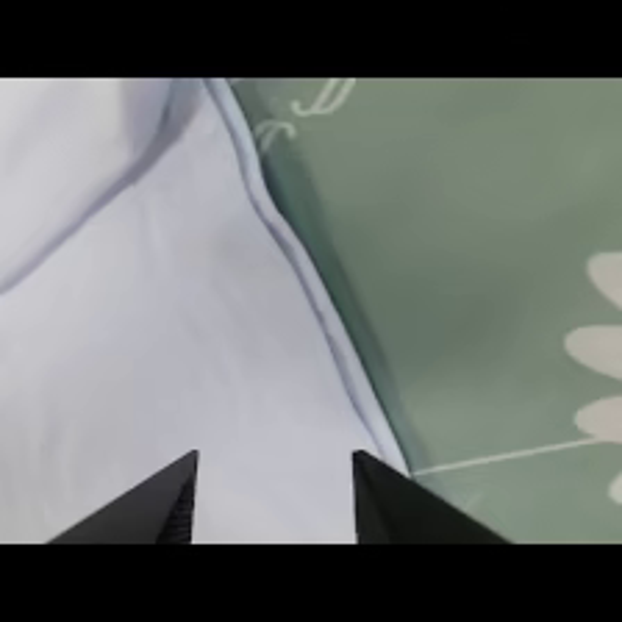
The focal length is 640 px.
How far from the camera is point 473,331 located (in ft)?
0.62

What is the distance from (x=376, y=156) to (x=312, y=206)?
0.03 metres

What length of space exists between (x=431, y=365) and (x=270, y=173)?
0.08 metres

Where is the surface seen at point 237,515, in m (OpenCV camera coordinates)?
(-0.015, 0.076, 0.284)

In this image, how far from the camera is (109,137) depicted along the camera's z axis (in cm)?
25.3

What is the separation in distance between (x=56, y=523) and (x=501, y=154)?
33.4 centimetres

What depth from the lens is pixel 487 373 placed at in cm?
19.1

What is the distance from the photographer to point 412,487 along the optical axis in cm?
16.4

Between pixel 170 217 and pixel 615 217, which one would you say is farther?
pixel 170 217

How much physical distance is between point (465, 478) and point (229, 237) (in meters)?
0.12

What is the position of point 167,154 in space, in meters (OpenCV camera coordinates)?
(-0.038, -0.071, 0.237)

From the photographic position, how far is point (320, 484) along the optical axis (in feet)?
0.81

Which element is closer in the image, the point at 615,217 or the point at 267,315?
the point at 615,217

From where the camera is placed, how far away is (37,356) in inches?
13.43

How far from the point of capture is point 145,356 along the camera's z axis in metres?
0.29

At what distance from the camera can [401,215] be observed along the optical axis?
191 millimetres

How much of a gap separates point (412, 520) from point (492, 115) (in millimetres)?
105

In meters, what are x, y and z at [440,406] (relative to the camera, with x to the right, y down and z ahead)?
(0.055, 0.020, 0.204)

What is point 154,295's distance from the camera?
27.1cm

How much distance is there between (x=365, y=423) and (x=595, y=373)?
78 millimetres

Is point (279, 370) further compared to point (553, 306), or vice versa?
point (279, 370)
